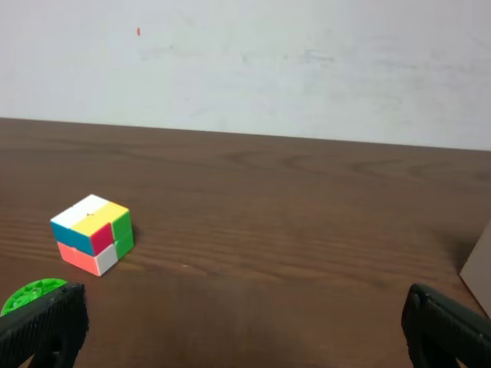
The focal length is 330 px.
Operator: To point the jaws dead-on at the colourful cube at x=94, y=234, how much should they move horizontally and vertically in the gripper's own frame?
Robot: Move 12.6 cm to the left and 9.3 cm down.
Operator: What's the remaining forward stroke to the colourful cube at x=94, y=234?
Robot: Roughly 16.8 cm.
